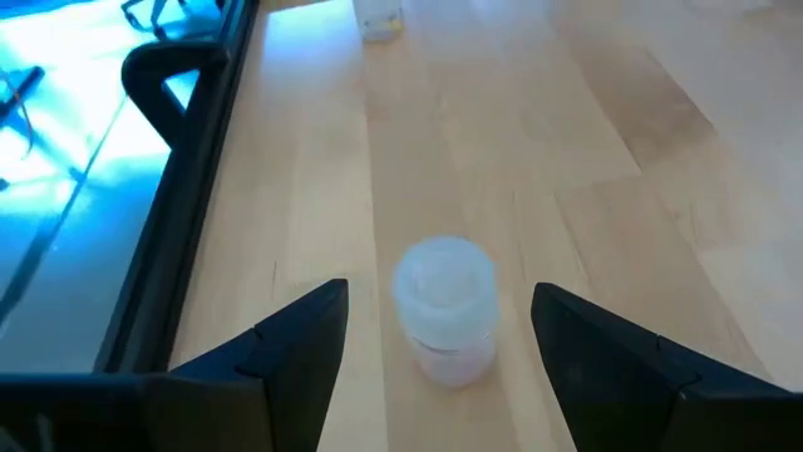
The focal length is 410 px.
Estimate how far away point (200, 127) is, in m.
0.264
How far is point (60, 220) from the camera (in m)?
1.597
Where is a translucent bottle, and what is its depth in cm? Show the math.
Location: (444, 286)
Endpoints: (401, 322), (496, 300)
Apparent size = √((496 − 401)² + (322 − 300)²) = 98 px
Actual size ≈ 2.9 cm
Distance = focal length × actual size / apparent size = 410 × 2.9 / 98 = 12.1 cm
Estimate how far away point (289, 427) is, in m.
0.067
